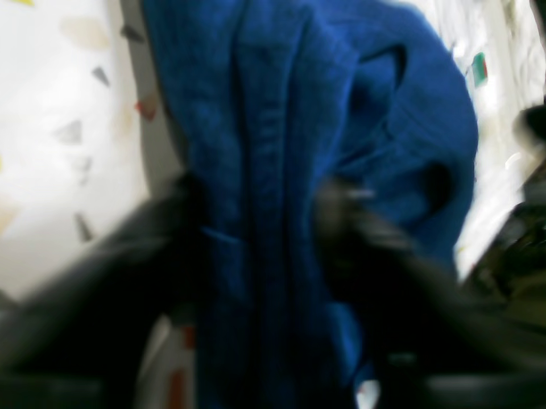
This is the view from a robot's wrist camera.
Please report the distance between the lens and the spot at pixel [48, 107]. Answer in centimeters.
8.0 cm
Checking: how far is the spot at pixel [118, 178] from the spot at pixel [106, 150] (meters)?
0.009 m
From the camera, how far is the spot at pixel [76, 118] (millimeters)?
84 mm
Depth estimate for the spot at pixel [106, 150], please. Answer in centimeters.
8.9 cm
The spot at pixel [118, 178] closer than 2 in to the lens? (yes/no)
no
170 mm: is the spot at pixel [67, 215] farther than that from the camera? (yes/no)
no
